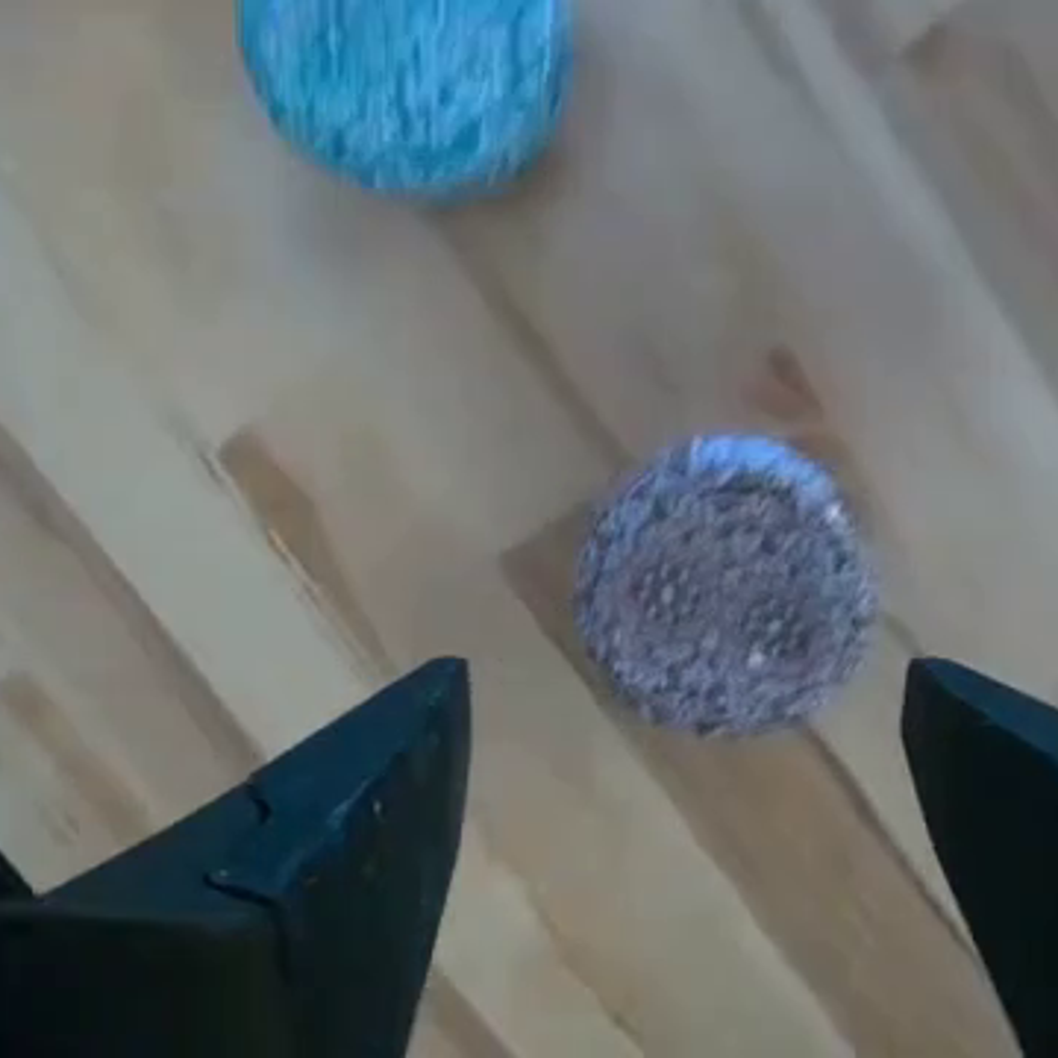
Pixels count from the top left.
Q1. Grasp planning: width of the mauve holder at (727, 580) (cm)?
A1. Around 6.0 centimeters, I'd say.

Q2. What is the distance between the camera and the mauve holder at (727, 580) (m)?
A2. Depth: 0.191 meters.

